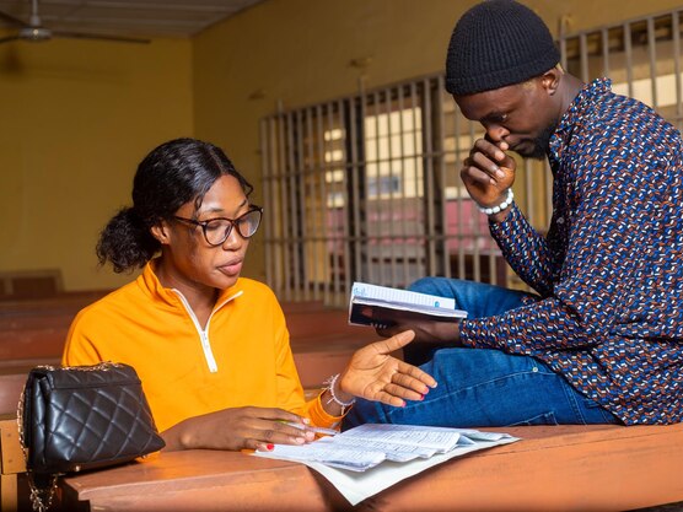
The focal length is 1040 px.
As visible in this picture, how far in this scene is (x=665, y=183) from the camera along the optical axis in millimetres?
2020

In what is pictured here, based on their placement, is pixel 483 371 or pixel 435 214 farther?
pixel 435 214

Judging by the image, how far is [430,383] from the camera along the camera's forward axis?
2037 mm

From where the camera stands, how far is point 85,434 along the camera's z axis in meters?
1.76

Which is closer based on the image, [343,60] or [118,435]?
[118,435]

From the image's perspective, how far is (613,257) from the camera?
200 cm

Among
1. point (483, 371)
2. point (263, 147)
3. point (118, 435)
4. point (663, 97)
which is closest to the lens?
point (118, 435)

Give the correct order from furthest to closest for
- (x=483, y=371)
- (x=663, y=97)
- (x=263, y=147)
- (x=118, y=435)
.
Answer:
1. (x=263, y=147)
2. (x=663, y=97)
3. (x=483, y=371)
4. (x=118, y=435)

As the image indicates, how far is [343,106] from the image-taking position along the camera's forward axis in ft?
25.0

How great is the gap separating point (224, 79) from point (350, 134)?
2582 millimetres

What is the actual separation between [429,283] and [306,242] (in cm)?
565

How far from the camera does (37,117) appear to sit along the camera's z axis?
32.4ft

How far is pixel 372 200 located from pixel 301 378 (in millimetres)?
3826

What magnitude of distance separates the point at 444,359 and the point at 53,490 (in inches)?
33.0

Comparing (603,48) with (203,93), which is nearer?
(603,48)

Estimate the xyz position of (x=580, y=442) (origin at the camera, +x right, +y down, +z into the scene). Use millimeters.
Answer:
(473, 370, 2067)

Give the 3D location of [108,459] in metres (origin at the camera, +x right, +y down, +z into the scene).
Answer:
(-0.40, 0.35, 1.80)

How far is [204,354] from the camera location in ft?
7.70

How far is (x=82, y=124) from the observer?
10.1m

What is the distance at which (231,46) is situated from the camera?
9.46 metres

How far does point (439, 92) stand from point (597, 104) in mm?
4524

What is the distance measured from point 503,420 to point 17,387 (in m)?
1.50

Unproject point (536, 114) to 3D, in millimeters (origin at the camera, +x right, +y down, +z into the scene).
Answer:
(401, -291, 2149)
